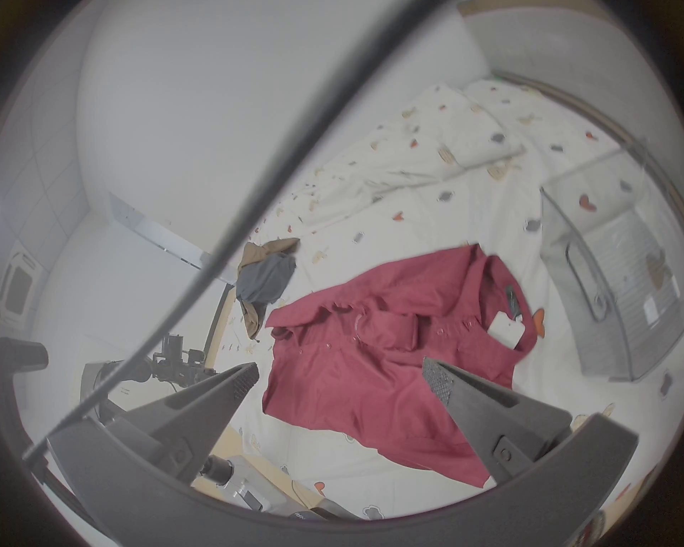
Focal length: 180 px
How far away from the viewer does the spot at pixel (x=473, y=287) sit? It's roughly 0.261 metres from the lens.
please estimate depth for the spot at pixel (x=463, y=133) 0.375 metres or so.
Find the depth of the spot at pixel (x=250, y=148). It's roughly 0.977 metres from the lens.
Is the spot at pixel (x=342, y=378) more distant from the camera than 0.5 metres? True or false? false
